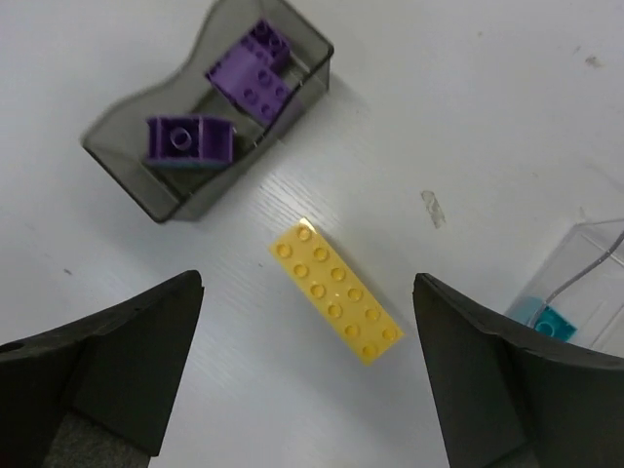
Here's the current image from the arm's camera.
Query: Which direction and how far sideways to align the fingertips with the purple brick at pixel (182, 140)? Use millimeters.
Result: 92 millimeters to the left or so.
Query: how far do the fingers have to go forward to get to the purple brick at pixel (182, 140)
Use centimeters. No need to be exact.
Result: 14 centimeters more.
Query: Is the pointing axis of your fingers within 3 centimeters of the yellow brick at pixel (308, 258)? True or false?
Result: False.
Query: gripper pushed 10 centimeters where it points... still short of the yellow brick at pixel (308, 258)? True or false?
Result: False.
